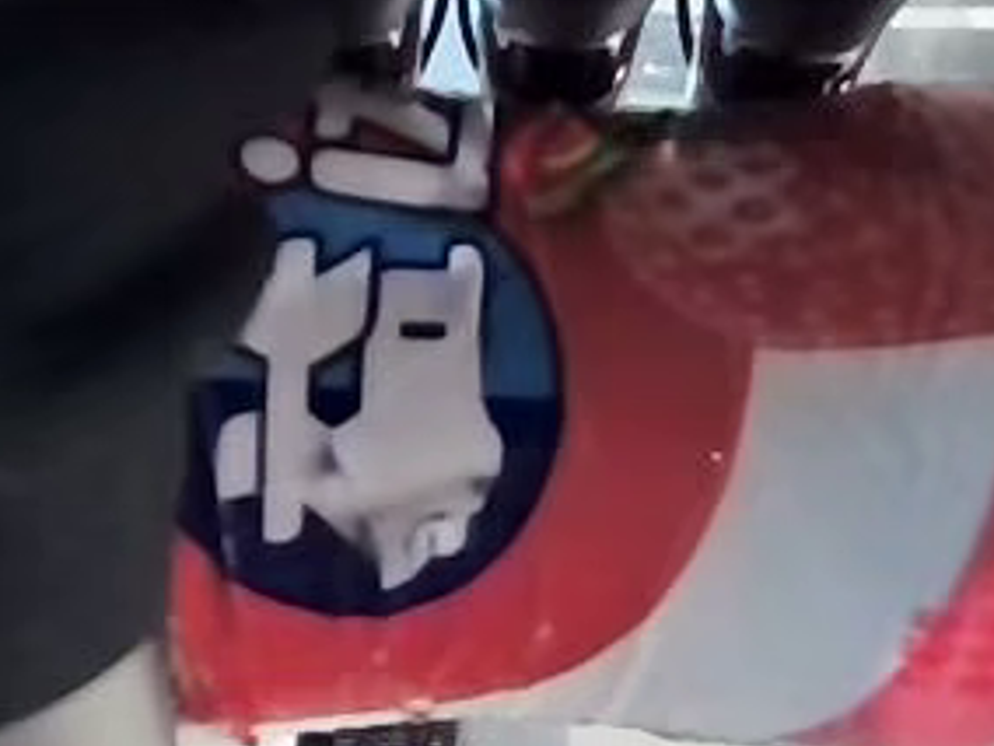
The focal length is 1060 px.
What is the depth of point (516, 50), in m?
0.106
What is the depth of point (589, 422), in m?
0.093
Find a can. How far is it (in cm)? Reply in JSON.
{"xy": [694, 429], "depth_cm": 9.5}
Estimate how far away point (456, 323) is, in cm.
9.2
